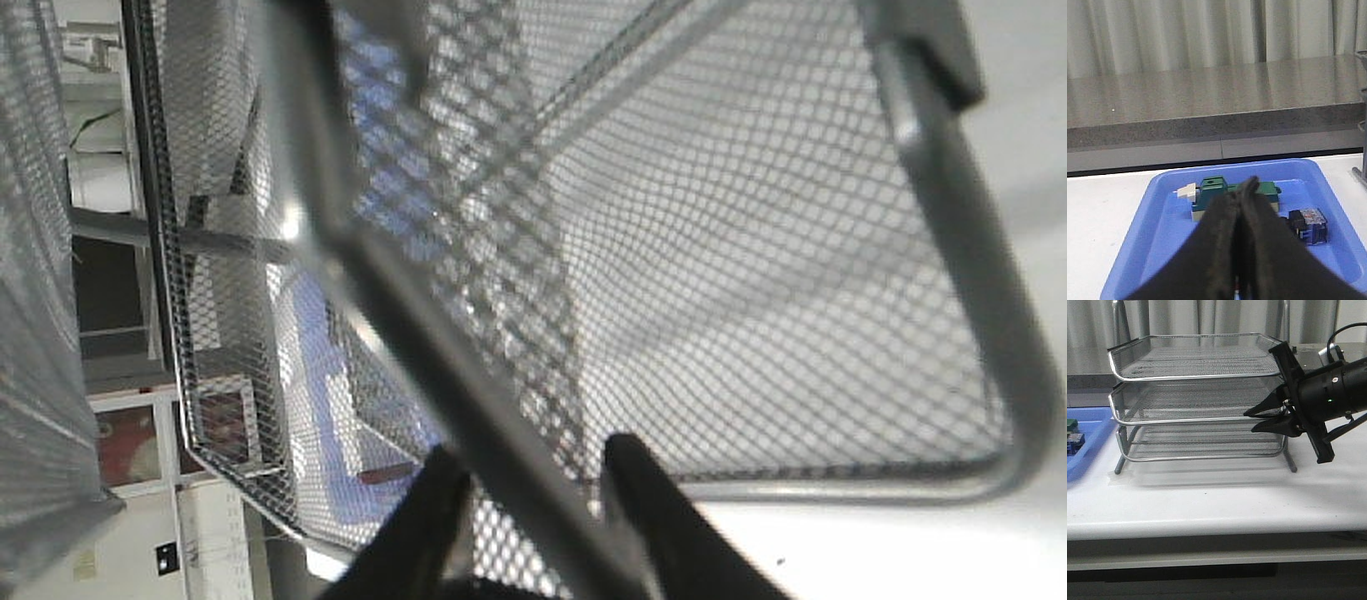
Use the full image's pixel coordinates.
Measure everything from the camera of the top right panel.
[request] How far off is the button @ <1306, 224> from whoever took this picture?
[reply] 479 millimeters
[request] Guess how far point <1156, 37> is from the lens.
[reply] 1252 millimeters
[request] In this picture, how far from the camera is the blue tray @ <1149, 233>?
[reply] 541 millimeters
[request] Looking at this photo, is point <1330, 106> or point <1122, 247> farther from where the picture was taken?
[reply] point <1330, 106>
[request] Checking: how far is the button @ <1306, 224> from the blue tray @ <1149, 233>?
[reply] 200 millimeters
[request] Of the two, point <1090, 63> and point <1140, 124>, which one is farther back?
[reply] point <1090, 63>
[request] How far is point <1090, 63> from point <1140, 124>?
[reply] 662 millimeters
